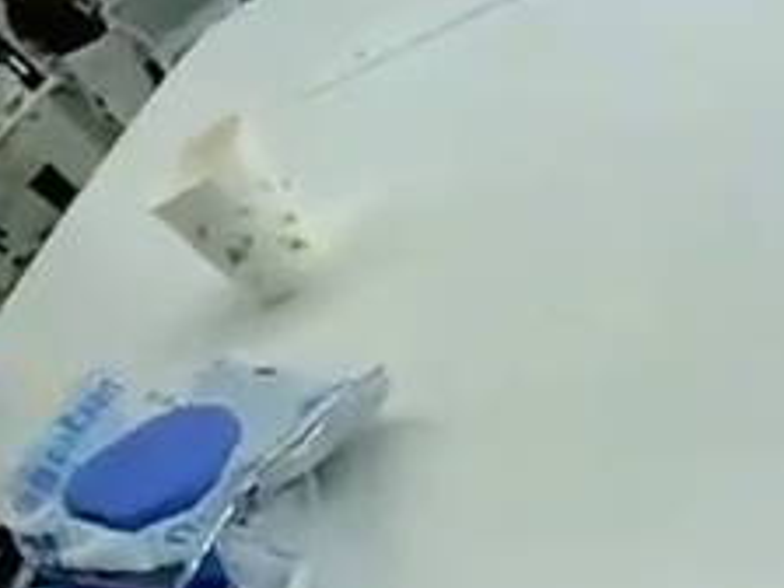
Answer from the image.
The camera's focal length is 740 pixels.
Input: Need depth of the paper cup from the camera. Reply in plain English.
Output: Roughly 34.2 cm from the viewpoint.
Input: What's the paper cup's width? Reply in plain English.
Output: 5.5 cm wide.
